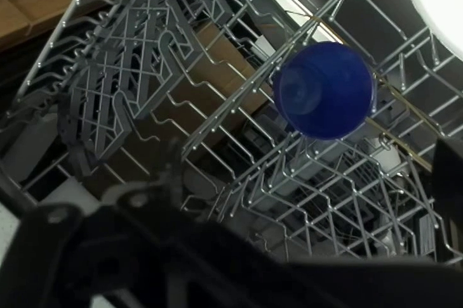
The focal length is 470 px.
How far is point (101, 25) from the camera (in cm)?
39.0
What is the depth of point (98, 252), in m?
0.112
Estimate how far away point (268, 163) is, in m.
0.502
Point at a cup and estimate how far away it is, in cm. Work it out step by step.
Location: (323, 90)
Edges: (291, 56), (360, 125)
Apparent size = √((360 - 291)² + (125 - 56)²) = 98 px
Actual size ≈ 7.8 cm
Distance = focal length · actual size / apparent size = 470 · 7.8 / 98 = 37.4 cm
